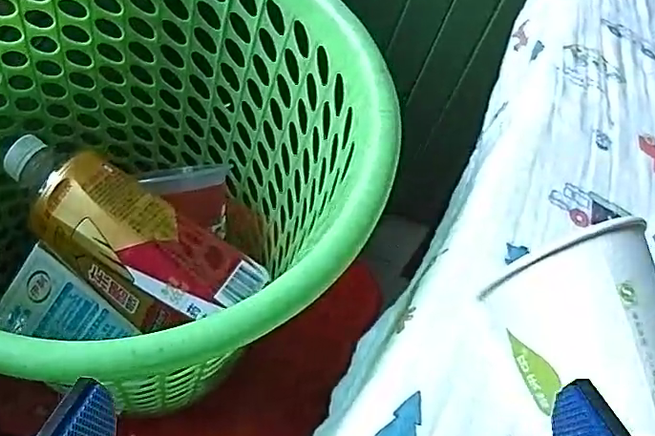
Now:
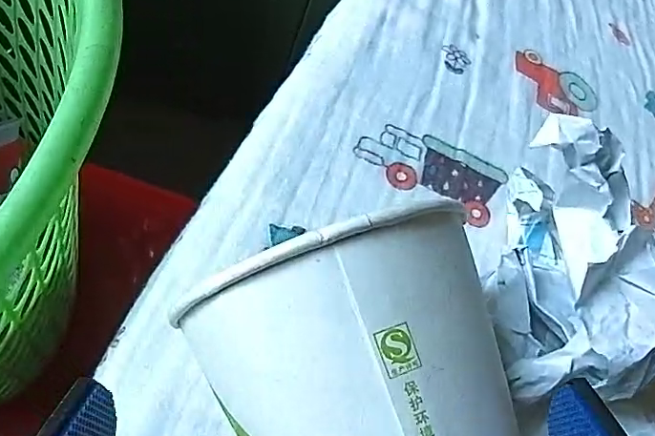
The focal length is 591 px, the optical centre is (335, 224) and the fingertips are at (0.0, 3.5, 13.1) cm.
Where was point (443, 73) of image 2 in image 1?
[595, 149]
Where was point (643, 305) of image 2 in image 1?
out of view
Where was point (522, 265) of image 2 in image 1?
out of view
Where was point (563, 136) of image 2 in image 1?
out of view
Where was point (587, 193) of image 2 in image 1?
out of view
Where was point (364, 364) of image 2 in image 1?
[613, 303]
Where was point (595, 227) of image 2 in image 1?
out of view
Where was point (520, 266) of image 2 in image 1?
out of view
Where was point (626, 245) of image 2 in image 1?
out of view
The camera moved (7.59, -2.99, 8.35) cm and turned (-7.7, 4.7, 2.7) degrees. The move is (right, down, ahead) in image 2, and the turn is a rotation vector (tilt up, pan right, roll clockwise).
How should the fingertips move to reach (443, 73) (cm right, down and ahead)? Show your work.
Match in image 1: (595, 149)
Lens distortion: too large to triangulate
Estimated depth ≈ 23.2 cm
Right of the camera ≈ 4.4 cm
Down from the camera ≈ -6.1 cm
Offset = (right, down, depth) - fingertips = (4.4, -6.1, 23.2) - (0.0, 3.5, 13.1) = (4.4, -9.6, 10.1) cm
Would the fingertips close on that exact spot? no
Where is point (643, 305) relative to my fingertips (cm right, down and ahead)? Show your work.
Match in image 1: out of view, so can't triangulate
Estimated depth ≈ 13.8 cm
Right of the camera ≈ 8.0 cm
Down from the camera ≈ 2.1 cm
Offset = (right, down, depth) - fingertips = (8.0, 2.1, 13.8) - (0.0, 3.5, 13.1) = (8.0, -1.4, 0.7) cm
Would the fingertips close on that exact spot? no
